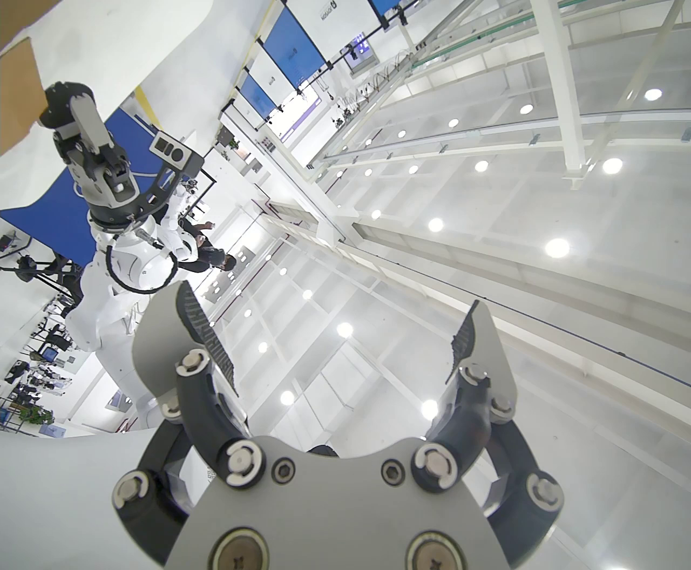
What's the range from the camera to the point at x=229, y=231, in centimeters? 815.1 cm
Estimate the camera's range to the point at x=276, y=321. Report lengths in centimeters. 731.5 cm
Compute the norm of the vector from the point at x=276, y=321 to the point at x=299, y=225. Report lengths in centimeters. 349.6 cm
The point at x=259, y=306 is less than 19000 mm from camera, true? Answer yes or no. yes
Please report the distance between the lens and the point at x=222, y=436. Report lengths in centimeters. 6.7 cm
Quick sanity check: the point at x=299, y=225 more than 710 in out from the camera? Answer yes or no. no
